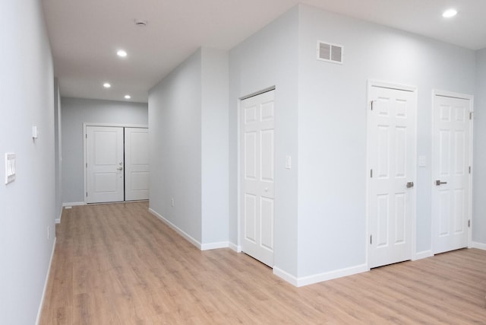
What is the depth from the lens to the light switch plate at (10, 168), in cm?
155.4
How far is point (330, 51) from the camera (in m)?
3.230
